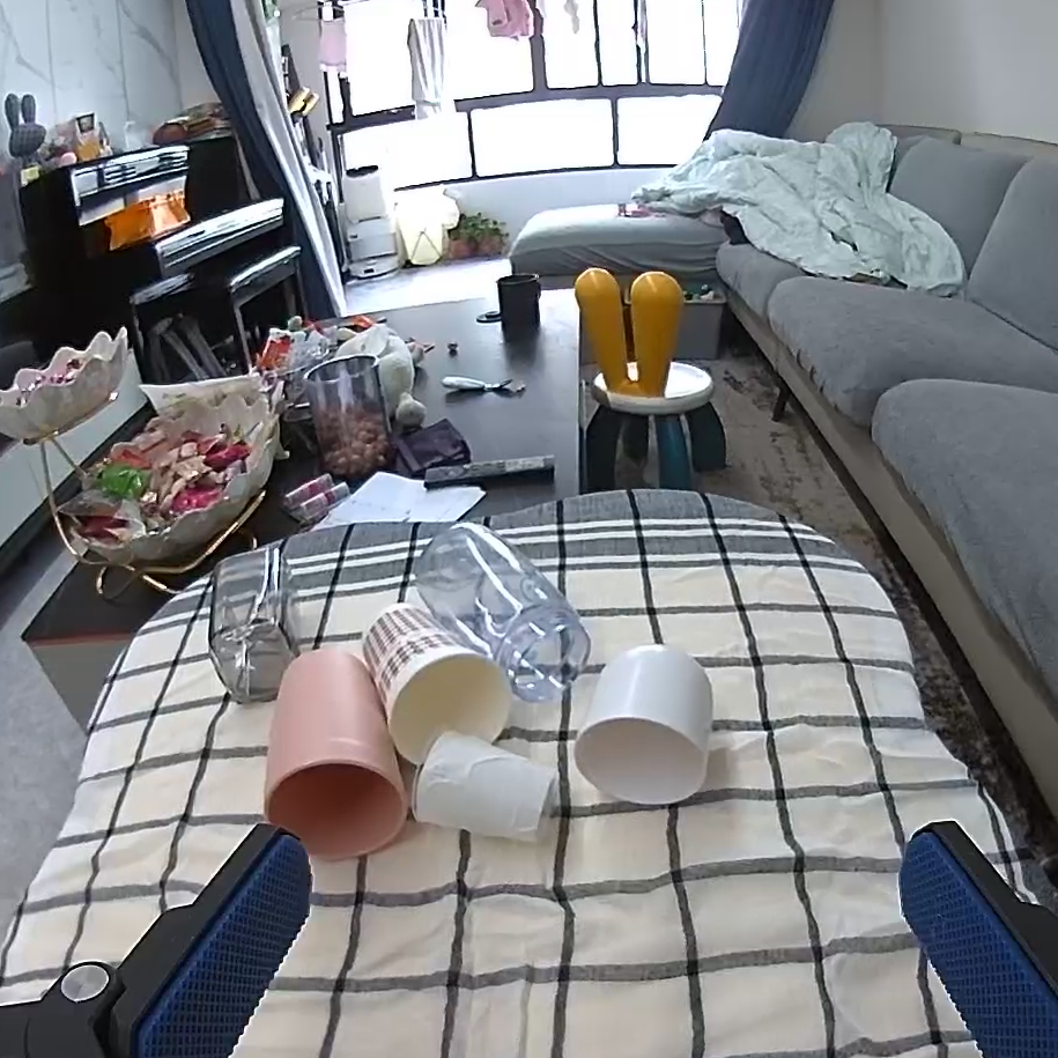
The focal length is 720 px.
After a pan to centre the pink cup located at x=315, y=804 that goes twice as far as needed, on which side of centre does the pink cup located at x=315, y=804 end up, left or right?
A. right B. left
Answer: A
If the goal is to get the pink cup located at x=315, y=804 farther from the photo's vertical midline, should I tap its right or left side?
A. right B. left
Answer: A
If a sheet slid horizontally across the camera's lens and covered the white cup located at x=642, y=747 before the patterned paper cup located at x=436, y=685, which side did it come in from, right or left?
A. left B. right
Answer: B
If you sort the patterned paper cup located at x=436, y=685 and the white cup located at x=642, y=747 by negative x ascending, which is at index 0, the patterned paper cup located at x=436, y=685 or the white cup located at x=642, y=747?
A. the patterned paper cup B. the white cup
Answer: B
